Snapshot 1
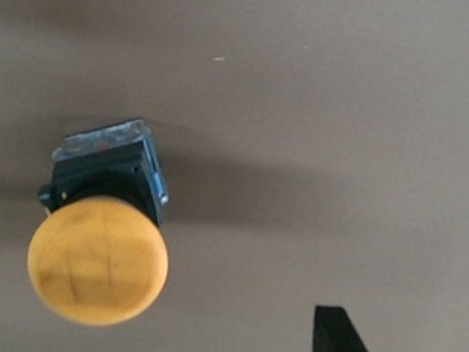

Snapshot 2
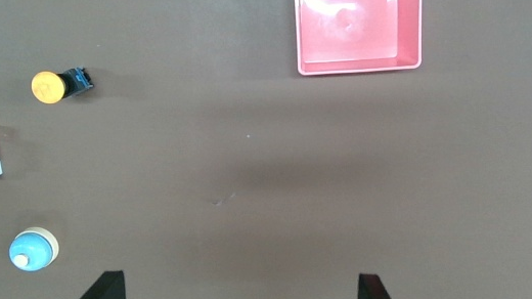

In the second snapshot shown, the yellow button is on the left.
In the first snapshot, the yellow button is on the left.
